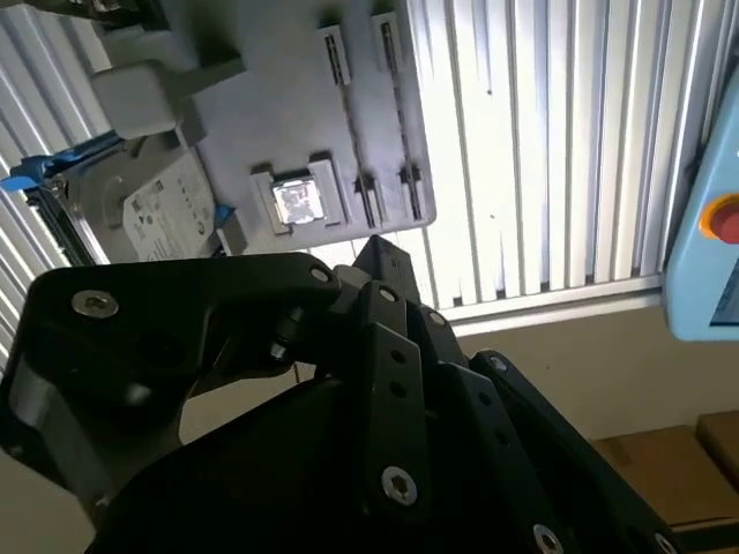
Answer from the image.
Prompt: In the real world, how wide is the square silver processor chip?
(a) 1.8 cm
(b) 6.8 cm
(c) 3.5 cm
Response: c

